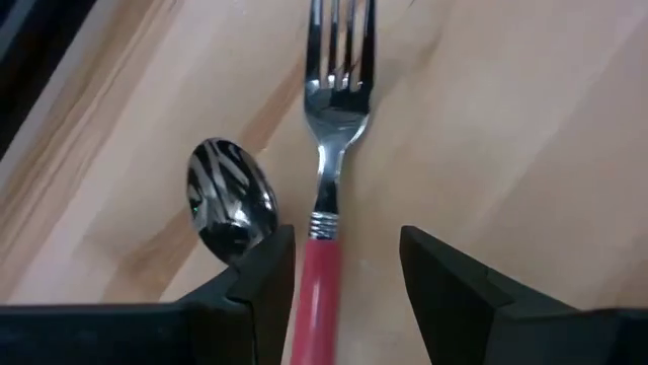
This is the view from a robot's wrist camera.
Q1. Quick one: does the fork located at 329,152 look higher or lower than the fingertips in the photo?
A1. Higher

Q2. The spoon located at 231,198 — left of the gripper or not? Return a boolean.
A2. True

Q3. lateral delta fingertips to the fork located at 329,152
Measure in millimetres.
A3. 9 to the left

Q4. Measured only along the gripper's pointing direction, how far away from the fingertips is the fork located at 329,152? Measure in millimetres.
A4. 23

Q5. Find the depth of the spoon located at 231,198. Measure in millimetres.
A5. 116

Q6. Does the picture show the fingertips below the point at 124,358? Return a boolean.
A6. False

